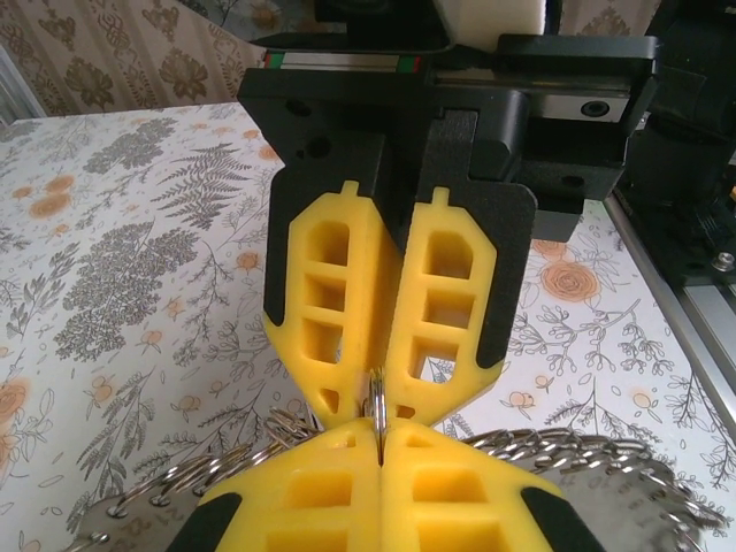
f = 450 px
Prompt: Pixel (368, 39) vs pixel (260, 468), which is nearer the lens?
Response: pixel (260, 468)

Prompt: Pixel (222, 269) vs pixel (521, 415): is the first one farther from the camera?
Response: yep

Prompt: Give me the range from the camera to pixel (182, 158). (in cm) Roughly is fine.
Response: ~50 cm

